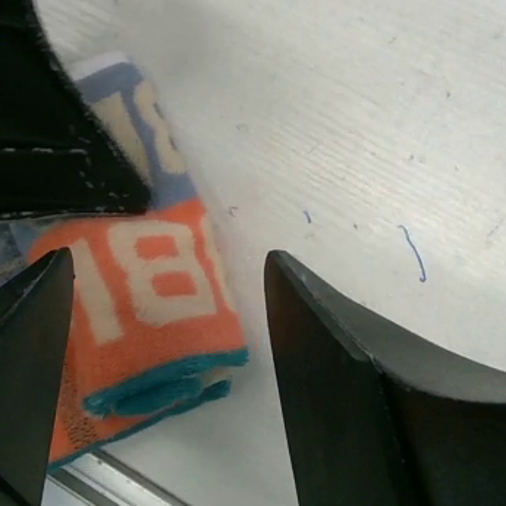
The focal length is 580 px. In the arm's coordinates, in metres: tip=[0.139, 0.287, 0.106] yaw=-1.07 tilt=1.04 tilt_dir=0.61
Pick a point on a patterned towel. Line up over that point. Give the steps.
Patterned towel: at (156, 343)
Going straight down, the gripper lands at: (200, 270)
Gap right in the picture: about -0.014 m
Gap up in the picture: about -0.025 m
Picture right, in the arm's axes = (cos(yaw), sin(yaw)) = (cos(-1.07), sin(-1.07)) = (0.480, -0.877)
Picture up, in the arm's axes = (-sin(yaw), cos(yaw)) = (0.877, 0.480)
Move = gap right * picture right + gap up * picture up = -0.014 * (0.480, -0.877) + (-0.025) * (0.877, 0.480) = (-0.029, 0.000) m
Target = tip + move = (0.139, 0.287) + (-0.029, 0.000) = (0.110, 0.287) m
Distance to move = sqrt((-0.029)^2 + 0.000^2) = 0.029 m
Lined up before the move (within 0.02 m)? 0.029 >= 0.02, so no
